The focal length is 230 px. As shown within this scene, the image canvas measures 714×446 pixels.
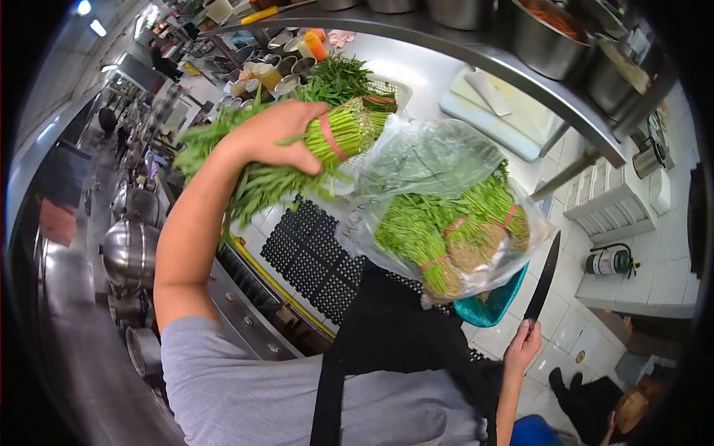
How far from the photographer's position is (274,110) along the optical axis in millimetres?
263

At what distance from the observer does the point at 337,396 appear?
18.3cm

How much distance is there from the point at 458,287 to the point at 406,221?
0.217 metres

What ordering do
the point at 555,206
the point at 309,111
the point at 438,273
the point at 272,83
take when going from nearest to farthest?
the point at 309,111
the point at 438,273
the point at 272,83
the point at 555,206

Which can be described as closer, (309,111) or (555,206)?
(309,111)

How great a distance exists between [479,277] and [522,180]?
1.072 ft

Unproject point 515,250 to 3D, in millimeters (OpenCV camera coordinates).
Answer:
(432, 84, 515)

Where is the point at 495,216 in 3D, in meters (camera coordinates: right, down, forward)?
(0.373, -0.010, 0.539)

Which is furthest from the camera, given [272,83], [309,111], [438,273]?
[272,83]

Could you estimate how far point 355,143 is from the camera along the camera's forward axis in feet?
0.989

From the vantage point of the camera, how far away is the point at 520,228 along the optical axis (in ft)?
1.638

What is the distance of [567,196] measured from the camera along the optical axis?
116.2cm

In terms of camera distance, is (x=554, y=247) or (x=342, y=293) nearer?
(x=554, y=247)

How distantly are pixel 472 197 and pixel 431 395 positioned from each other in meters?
0.496

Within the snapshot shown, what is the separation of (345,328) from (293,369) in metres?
0.357

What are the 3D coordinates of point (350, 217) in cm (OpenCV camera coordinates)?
(-1.6, -0.7, 53.8)

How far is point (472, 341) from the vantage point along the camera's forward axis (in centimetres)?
122.1

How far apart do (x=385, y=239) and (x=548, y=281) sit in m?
0.398

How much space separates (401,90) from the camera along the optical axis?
65.9 cm

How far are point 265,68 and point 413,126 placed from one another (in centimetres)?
73.3

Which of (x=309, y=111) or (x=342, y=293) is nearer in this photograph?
(x=309, y=111)

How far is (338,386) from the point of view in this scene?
0.198 m

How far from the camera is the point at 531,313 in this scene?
364 mm
